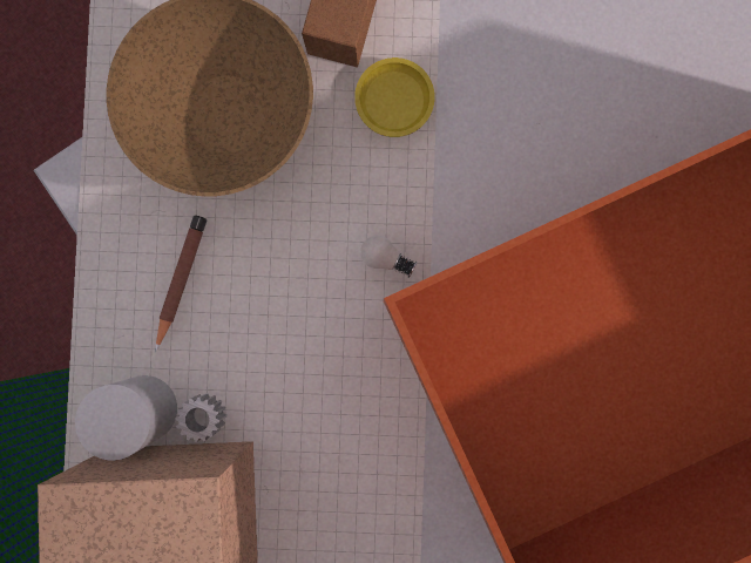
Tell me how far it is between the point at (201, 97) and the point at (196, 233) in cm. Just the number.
8.9
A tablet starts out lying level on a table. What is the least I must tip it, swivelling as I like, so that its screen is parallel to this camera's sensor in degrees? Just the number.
2
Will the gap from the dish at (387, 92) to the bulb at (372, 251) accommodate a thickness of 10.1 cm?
No.
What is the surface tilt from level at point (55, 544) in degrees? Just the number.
0
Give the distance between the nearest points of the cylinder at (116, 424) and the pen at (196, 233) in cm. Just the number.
1.6
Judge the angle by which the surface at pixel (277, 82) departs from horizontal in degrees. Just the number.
44
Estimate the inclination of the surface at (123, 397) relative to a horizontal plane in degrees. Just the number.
0
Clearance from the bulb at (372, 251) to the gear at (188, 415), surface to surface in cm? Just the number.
12.7
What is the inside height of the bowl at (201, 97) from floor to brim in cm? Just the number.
4.1
